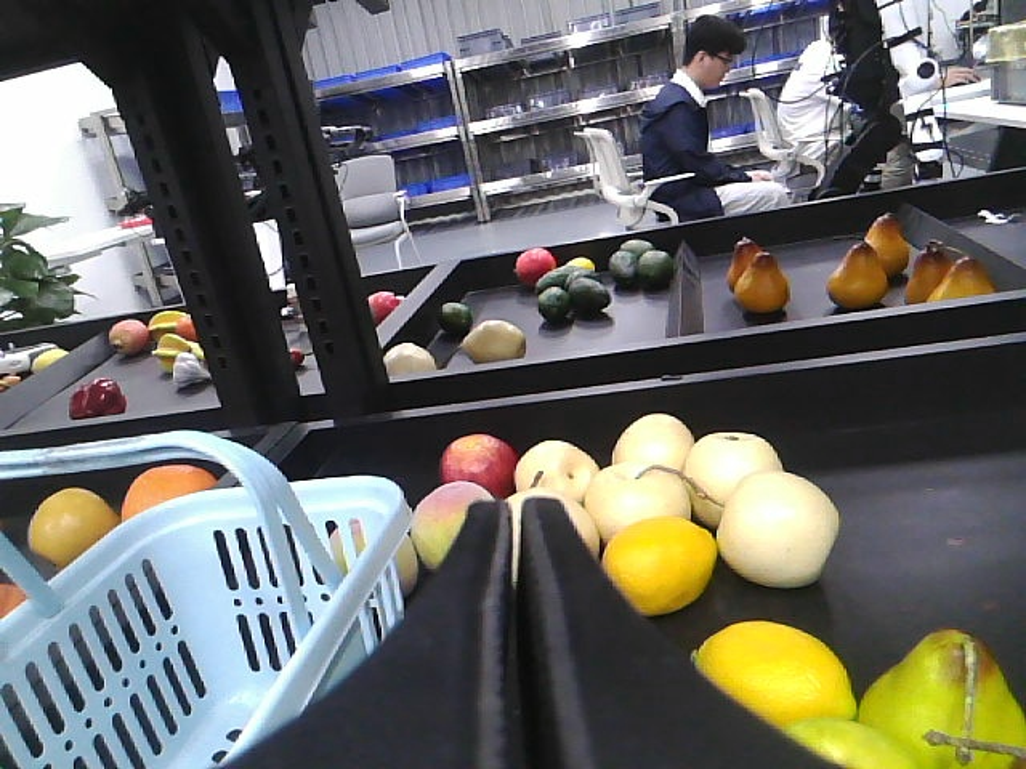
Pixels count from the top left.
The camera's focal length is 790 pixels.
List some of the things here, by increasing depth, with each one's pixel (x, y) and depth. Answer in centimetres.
green pear: [948, 700], 36.4 cm
yellow lemon: [786, 675], 42.0 cm
light blue plastic basket: [204, 624], 54.7 cm
yellow lemon: [661, 566], 54.8 cm
red apple: [486, 460], 73.1 cm
orange fruit: [154, 486], 76.9 cm
pale yellow round fruit: [68, 523], 77.8 cm
brown pear: [967, 276], 91.5 cm
brown pear: [932, 263], 97.7 cm
brown pear: [860, 281], 107.9 cm
brown pear: [762, 289], 112.3 cm
brown pear: [885, 236], 116.8 cm
brown pear: [746, 249], 119.6 cm
red apple: [529, 266], 152.7 cm
red apple: [129, 337], 167.8 cm

